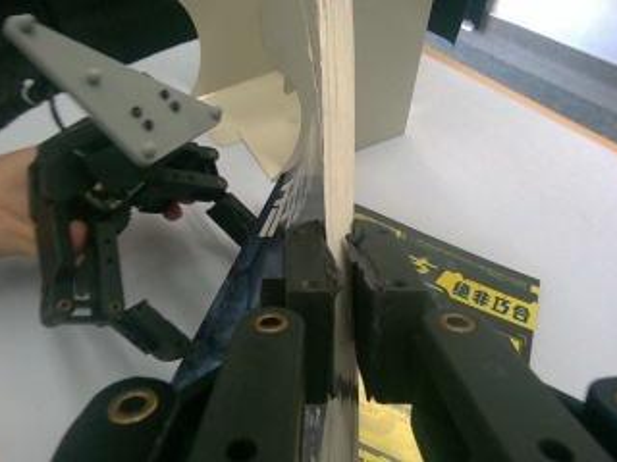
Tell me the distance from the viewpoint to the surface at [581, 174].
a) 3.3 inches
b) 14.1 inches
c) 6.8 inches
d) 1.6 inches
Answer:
b
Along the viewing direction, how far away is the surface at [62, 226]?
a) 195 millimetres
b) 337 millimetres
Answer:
a
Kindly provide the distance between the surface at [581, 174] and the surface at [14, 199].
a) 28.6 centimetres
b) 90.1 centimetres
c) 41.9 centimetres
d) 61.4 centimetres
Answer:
c
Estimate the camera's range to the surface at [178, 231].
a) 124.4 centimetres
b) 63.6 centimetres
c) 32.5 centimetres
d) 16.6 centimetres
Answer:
c
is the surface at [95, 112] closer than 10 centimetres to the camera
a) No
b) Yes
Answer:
a
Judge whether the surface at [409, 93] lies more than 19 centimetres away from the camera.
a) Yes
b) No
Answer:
a
